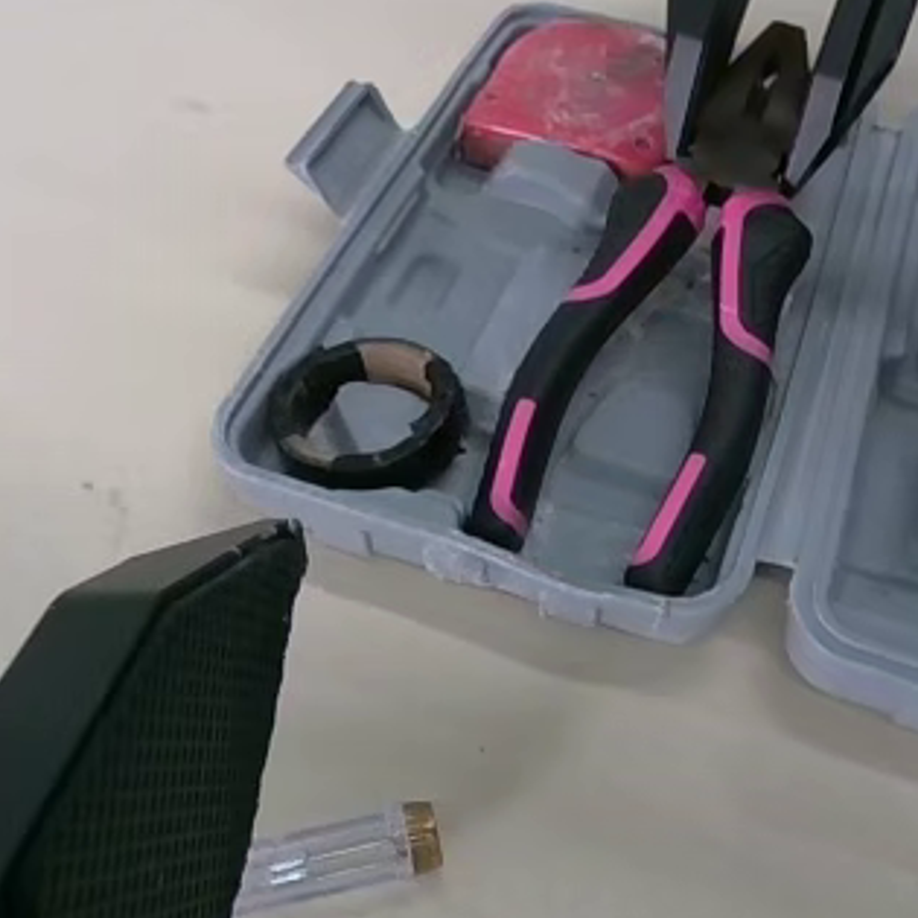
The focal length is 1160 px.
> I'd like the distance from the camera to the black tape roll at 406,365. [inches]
10.6 in.
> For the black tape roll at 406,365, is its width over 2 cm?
yes
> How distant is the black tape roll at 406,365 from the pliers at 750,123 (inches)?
Close to 4.1 in.
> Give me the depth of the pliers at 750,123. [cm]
About 28.5 cm.
